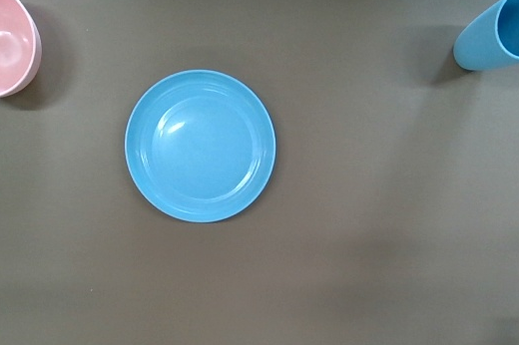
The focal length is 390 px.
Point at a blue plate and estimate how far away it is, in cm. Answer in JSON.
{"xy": [200, 133], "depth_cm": 52.4}
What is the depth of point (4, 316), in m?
0.56
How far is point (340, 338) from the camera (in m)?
0.57
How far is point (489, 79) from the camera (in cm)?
52.2
